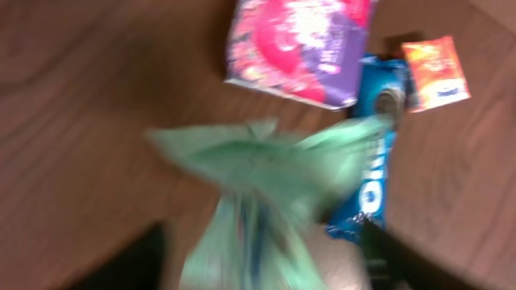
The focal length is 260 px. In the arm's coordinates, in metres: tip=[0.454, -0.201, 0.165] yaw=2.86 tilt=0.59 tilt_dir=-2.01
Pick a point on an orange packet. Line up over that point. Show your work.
Orange packet: at (430, 55)
Where the gripper would land: (237, 204)
Offset right in the image ≈ 0.205 m
Offset up in the image ≈ 0.159 m
Image right, in the arm's axes = (cos(yaw), sin(yaw)) = (cos(2.86), sin(2.86)) = (-0.961, 0.278)
Image up, in the arm's axes = (-sin(yaw), cos(yaw)) = (-0.278, -0.961)
Move = offset right * image right + offset up * image up = 0.205 * (-0.961, 0.278) + 0.159 * (-0.278, -0.961) = (-0.241, -0.096) m
Goal = tip + move = (0.454, -0.201) + (-0.241, -0.096) = (0.213, -0.297) m
Distance to move = sqrt((-0.241)^2 + (-0.096)^2) = 0.259 m
Lined up already (within 0.02 m)? 0.259 >= 0.02, so no
